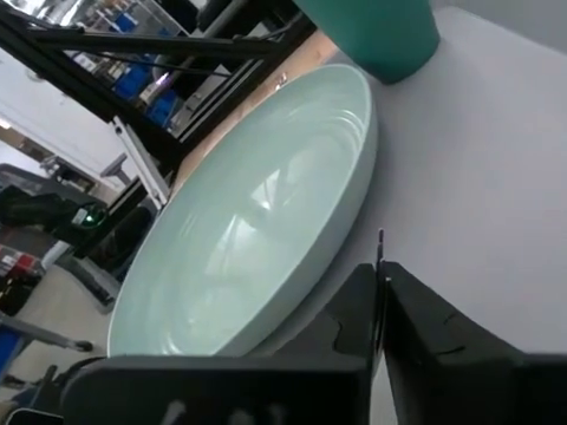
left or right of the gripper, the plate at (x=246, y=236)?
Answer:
left
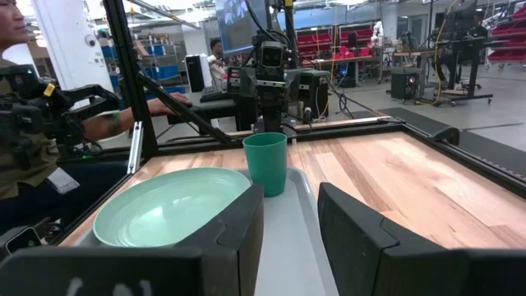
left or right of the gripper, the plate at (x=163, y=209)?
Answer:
left
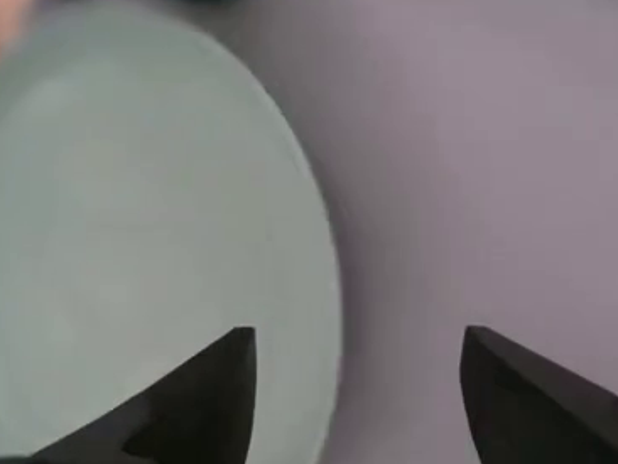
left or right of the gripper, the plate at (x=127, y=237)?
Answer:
left
